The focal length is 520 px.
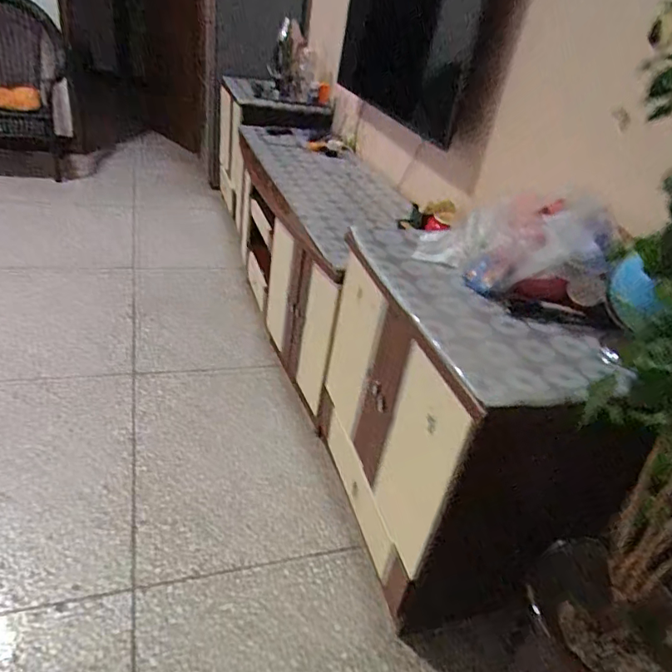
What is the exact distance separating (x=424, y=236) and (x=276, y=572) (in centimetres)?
91.6

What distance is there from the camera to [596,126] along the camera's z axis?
183.9 centimetres

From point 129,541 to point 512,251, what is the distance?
1146mm

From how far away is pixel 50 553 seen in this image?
1.242m

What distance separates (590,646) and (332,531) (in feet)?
2.352

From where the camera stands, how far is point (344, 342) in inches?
58.42

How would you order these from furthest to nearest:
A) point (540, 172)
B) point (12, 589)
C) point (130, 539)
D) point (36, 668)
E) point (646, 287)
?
point (540, 172), point (130, 539), point (12, 589), point (36, 668), point (646, 287)

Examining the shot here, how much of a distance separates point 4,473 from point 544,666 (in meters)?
1.390

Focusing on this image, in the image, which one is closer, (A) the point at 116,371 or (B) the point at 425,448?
(B) the point at 425,448

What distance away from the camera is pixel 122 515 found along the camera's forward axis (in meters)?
1.366

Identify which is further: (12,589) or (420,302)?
(12,589)

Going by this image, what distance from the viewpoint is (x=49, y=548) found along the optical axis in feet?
4.110

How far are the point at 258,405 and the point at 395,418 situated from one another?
2.335ft

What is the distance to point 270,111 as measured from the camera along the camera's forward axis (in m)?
2.324

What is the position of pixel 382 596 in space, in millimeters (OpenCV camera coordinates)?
(115, 647, 1285)

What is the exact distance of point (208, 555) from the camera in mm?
1311

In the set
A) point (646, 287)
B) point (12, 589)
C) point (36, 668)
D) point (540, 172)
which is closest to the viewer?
point (646, 287)

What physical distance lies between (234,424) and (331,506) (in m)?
0.441

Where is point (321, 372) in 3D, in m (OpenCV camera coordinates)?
(-0.047, 0.116, 1.661)

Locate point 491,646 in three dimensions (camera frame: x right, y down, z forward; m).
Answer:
(0.341, 0.683, 1.139)

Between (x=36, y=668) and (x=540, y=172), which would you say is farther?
(x=540, y=172)

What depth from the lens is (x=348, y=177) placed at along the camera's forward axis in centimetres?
213.7

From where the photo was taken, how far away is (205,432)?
1.663m
